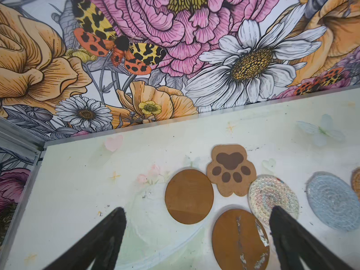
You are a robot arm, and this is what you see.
Operator: how much do we shift the wrist sideways to center the fingers on the crowded tan paw-shaped coaster at column 231, row 170
Give it in inches. Roughly is fine. Number only. Positive means right.
Robot: +3
Operator: Along the gripper's pointing direction, would the crowded tan paw-shaped coaster at column 231, row 170 lie beyond a 4 in advance? Write 1 for yes and 0 for no.
Robot: 1
